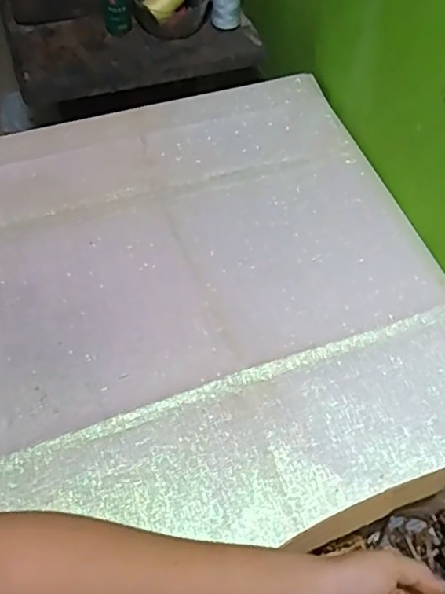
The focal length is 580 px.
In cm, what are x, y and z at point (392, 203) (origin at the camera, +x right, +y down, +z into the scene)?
(22.1, -12.3, 74.6)

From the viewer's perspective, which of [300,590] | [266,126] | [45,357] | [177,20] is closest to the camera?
[300,590]

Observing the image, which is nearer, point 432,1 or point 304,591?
point 304,591

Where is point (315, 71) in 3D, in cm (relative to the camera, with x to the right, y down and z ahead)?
(14.7, -35.4, 88.6)

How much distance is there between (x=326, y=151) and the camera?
79.4cm

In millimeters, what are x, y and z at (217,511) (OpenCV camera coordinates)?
(-4, 197, 543)

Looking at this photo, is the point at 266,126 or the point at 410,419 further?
the point at 266,126

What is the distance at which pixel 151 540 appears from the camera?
379 millimetres

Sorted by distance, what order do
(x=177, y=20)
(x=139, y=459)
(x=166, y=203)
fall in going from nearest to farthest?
1. (x=139, y=459)
2. (x=166, y=203)
3. (x=177, y=20)

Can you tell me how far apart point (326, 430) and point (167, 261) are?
266 mm

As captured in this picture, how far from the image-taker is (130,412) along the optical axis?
0.589m

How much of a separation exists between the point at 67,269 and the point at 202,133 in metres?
0.277

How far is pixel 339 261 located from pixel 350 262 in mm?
13

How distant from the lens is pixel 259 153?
30.99 inches

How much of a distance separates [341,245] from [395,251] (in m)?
0.066

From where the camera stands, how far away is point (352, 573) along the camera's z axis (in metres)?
0.384

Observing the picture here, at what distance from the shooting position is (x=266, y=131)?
2.658ft

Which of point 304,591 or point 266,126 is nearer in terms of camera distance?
point 304,591

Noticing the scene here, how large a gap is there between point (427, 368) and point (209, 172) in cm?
36.8

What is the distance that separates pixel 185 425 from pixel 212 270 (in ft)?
0.619

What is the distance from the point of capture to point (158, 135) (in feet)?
2.585

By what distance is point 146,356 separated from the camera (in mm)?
623

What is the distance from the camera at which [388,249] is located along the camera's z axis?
2.324 ft
